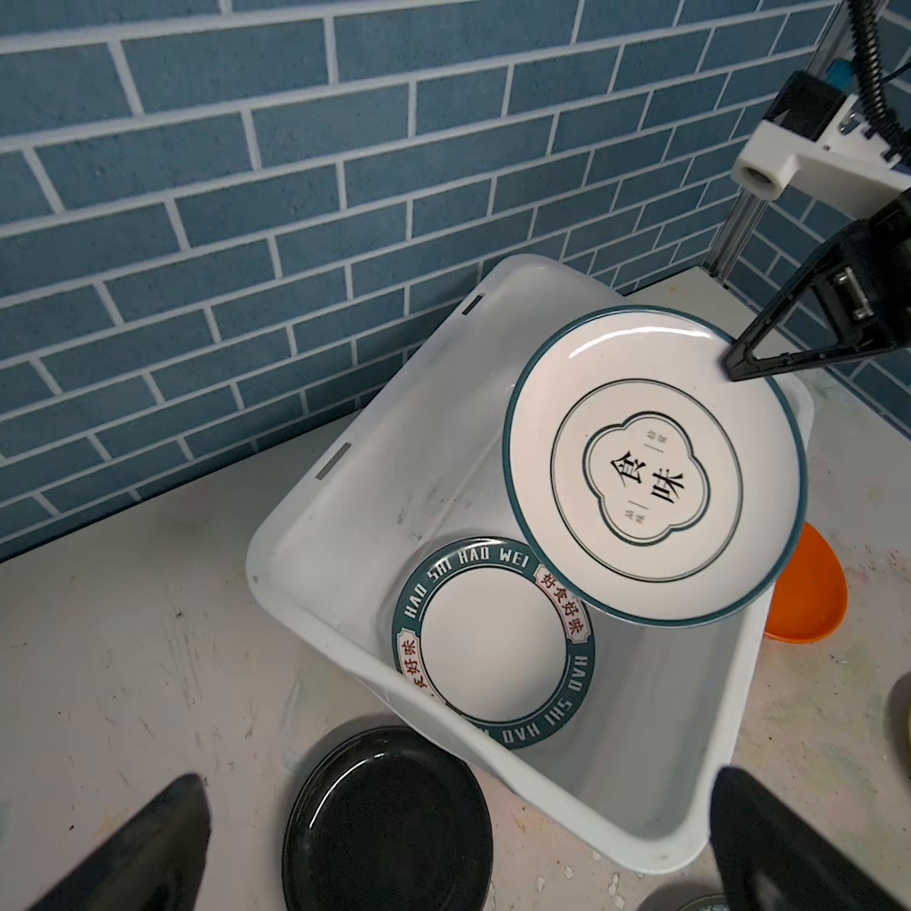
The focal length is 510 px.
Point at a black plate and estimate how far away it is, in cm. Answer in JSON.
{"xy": [389, 821], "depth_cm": 38.4}
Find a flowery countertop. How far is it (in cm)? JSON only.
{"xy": [21, 669], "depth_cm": 42.3}
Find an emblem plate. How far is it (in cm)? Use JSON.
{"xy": [655, 464], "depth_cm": 30.4}
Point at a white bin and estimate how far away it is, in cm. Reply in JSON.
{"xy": [348, 506], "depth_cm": 39.3}
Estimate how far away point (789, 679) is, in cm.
47.8
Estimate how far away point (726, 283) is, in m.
0.85
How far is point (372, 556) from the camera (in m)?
0.47
